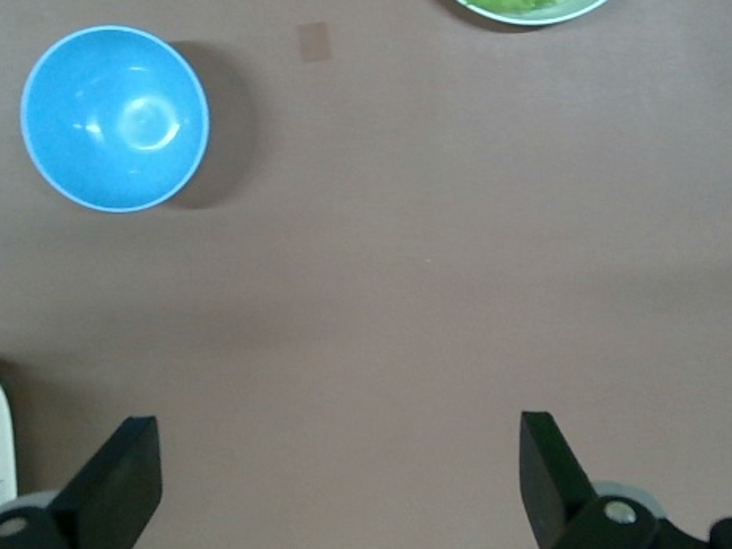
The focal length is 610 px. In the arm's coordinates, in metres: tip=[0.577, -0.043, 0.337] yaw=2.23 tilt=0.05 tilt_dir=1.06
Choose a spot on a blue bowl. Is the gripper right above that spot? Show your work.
Blue bowl: at (115, 106)
Where the gripper would land: (360, 215)
Gap right in the image ≈ -0.194 m
Gap up in the image ≈ 0.094 m
Image right, in the arm's axes = (cos(yaw), sin(yaw)) = (cos(2.23), sin(2.23)) = (-0.612, 0.790)
Image up, in the arm's axes = (-sin(yaw), cos(yaw)) = (-0.790, -0.612)
Move = gap right × image right + gap up × image up = -0.194 × (-0.612, 0.790) + 0.094 × (-0.790, -0.612) = (0.044, -0.211) m
Goal = tip + move = (0.577, -0.043) + (0.044, -0.211) = (0.621, -0.254) m
Distance to move = √(0.044² + (-0.211)²) = 0.216 m
Lined up (within 0.02 m)? 0.216 ≥ 0.02, so no
